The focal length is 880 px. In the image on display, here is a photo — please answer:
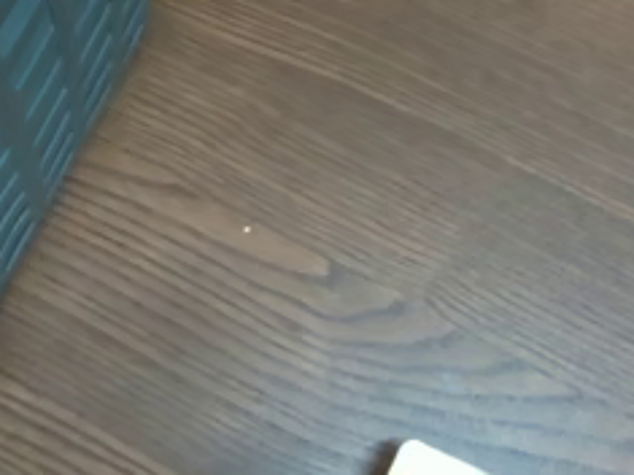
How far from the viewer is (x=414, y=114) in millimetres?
456

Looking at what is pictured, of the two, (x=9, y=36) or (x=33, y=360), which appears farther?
(x=33, y=360)

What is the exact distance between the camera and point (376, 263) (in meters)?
0.431

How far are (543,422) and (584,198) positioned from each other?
0.114 metres

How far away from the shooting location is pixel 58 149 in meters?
0.345

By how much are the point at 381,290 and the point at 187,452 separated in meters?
0.120

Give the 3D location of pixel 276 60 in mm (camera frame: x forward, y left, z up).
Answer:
(456, 22, 89)

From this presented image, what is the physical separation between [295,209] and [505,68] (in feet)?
0.435

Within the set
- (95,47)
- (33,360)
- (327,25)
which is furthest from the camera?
(327,25)

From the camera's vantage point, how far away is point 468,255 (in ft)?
1.436

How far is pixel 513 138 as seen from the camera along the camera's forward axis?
459 mm

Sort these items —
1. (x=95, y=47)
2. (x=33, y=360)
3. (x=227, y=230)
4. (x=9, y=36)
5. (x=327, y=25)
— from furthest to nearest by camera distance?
(x=327, y=25), (x=227, y=230), (x=33, y=360), (x=95, y=47), (x=9, y=36)

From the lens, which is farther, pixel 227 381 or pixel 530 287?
pixel 530 287

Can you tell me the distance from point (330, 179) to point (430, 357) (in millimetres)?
100

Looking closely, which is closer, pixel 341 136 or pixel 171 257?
pixel 171 257

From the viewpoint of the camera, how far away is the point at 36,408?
0.390 m

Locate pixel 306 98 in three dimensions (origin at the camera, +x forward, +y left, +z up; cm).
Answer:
(45.2, 0.7, 6.9)

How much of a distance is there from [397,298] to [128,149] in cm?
15.1

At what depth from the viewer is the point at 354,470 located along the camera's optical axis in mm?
400

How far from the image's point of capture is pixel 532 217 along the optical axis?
44.7cm

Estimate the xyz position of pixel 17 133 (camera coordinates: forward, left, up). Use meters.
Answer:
(0.283, 0.099, 0.034)

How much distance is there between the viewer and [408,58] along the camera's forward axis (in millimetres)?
465

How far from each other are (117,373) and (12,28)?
203 millimetres
